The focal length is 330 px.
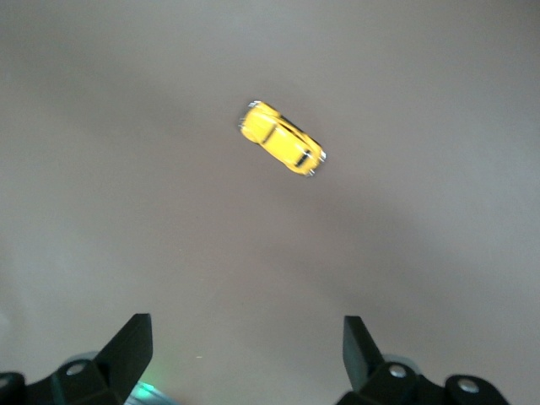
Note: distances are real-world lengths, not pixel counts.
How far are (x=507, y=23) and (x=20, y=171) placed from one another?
647mm

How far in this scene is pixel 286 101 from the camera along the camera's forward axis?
0.40 meters

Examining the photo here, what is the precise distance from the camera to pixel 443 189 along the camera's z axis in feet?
1.34

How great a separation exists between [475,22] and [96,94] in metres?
0.46

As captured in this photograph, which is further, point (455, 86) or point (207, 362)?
point (207, 362)

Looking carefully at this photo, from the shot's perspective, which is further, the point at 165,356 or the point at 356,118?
the point at 165,356

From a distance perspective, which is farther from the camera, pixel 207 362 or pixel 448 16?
pixel 207 362

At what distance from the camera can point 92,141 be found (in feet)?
1.46

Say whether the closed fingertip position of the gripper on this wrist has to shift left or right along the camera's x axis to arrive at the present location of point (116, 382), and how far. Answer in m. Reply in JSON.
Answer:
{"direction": "left", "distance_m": 0.045}

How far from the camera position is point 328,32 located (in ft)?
1.21

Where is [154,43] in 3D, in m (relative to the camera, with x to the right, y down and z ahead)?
(-0.143, -0.196, 0.395)

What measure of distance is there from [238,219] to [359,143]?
0.623ft

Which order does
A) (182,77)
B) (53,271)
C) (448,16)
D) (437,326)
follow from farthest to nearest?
(53,271), (437,326), (182,77), (448,16)

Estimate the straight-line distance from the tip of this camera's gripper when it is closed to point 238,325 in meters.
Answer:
0.37

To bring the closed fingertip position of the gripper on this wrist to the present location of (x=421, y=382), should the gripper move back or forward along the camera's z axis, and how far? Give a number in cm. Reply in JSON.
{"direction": "back", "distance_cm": 6.2}

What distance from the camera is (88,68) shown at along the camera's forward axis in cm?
41.4

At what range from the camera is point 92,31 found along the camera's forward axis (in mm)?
400

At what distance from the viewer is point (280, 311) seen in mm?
493

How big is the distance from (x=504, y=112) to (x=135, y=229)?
50.3 cm

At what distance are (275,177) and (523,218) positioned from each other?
1.041ft

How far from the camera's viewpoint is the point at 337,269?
18.11 inches

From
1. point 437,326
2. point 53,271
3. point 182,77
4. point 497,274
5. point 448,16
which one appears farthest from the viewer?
point 53,271

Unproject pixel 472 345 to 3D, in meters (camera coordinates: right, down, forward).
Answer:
(0.291, 0.206, 0.469)

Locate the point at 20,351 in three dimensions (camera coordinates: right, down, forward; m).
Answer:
(-0.459, 0.270, 0.592)

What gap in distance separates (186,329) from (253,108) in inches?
14.29

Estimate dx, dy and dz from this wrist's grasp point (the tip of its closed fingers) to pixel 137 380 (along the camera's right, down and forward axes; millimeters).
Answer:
(-44, 12, -32)

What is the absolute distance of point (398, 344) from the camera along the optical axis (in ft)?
1.59
